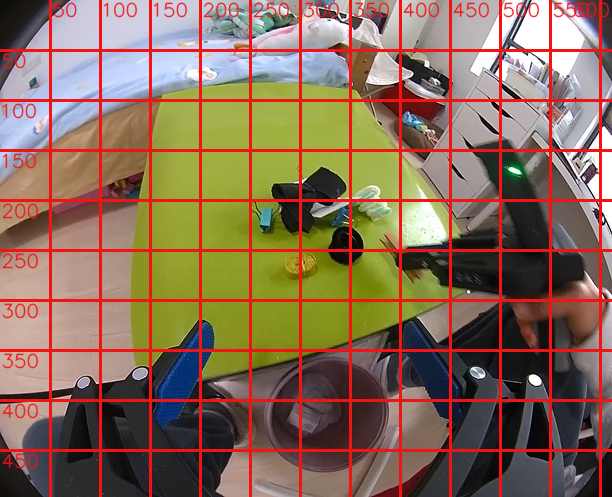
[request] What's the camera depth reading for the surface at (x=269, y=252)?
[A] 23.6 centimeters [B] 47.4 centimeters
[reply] A
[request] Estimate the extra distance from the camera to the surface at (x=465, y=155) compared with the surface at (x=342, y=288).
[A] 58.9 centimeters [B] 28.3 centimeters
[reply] A
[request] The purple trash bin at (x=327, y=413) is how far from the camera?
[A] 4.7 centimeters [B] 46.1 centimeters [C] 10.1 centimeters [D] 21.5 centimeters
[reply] B
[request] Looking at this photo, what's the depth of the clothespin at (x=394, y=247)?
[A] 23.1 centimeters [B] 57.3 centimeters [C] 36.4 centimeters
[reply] A
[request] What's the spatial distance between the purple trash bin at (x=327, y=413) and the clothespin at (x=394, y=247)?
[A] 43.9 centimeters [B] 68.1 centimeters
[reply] A
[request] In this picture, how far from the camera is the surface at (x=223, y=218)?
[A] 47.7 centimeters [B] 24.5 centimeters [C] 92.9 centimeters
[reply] B
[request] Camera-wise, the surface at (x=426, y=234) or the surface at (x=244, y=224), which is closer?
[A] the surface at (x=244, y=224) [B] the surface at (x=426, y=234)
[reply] A
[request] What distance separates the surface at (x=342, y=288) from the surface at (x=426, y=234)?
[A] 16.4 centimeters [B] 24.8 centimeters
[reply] A
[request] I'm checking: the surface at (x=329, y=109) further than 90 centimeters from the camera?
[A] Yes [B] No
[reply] B
